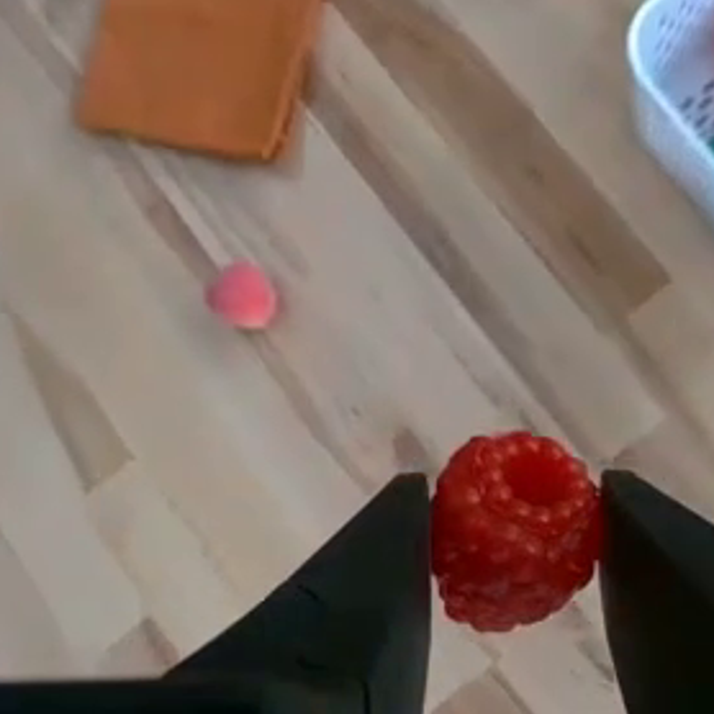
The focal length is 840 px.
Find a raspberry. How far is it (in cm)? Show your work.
Location: (512, 527)
Edge pixels: (517, 432), (517, 627)
Size in pixels = 627 - 432 = 195 px
True size ≈ 2.4 cm
Depth = focal length · true size / size in pixels = 840 · 2.4 / 195 = 10.3 cm
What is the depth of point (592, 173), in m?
0.412
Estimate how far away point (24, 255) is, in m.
0.449
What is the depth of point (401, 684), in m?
0.075
